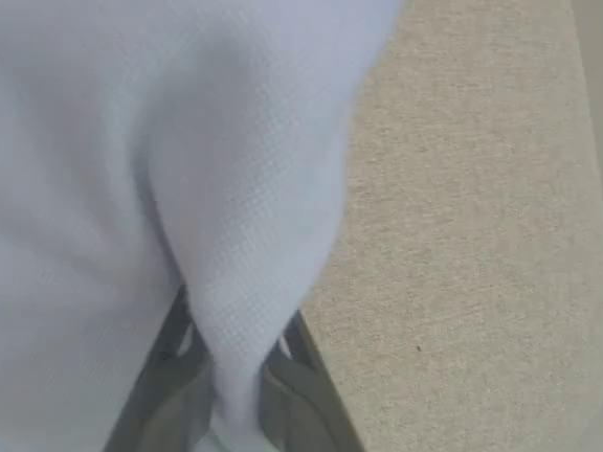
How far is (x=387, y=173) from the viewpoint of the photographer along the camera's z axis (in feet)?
0.767

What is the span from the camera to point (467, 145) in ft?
0.835

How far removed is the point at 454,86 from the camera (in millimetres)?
256

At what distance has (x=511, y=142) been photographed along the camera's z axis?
0.264 metres

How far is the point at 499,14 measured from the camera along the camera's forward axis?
0.274 m

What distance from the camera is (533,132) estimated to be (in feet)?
0.887

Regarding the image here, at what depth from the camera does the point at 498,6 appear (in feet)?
0.900

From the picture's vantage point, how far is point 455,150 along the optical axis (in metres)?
0.251

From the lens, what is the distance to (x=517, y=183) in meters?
0.262
